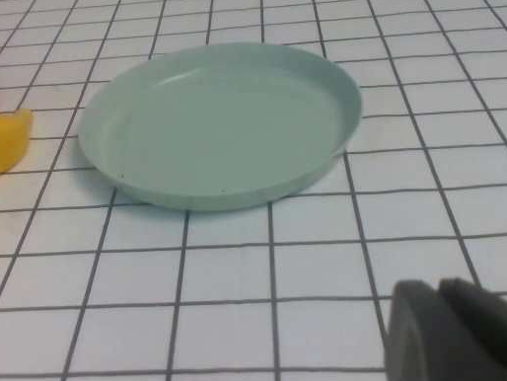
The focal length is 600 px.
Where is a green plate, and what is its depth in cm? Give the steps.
Position in the image: (225, 126)
Opposite edges: (80, 126), (356, 126)
Apparent size = 356 - 80 = 276 px
True size ≈ 18.7 cm
Distance from the camera = focal length * true size / apparent size = 600 * 18.7 / 276 = 40.7 cm
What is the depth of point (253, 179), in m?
0.374
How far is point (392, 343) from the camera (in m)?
0.115
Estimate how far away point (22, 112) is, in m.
0.476
